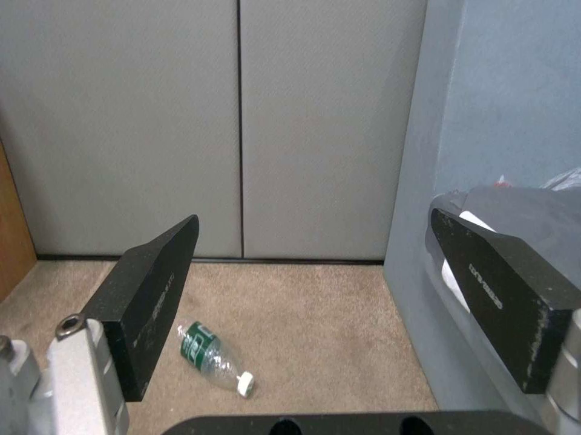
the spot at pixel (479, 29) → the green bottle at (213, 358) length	65.1 cm
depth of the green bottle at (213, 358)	55.4 cm
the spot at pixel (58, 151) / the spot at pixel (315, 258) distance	67.6 cm
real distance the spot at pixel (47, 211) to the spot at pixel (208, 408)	59.0 cm
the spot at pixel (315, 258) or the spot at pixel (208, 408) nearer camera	The spot at pixel (208, 408)
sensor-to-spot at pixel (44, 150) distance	69.5 cm
